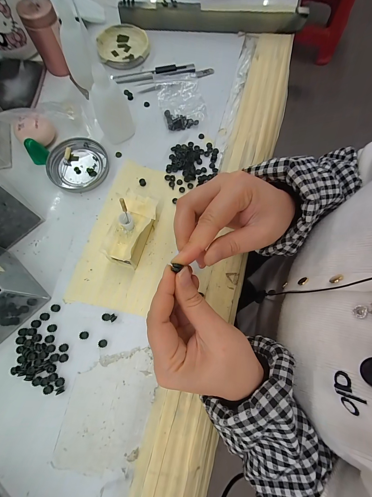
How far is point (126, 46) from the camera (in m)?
0.326
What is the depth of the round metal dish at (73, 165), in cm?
28.3
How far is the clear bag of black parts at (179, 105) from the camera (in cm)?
31.0
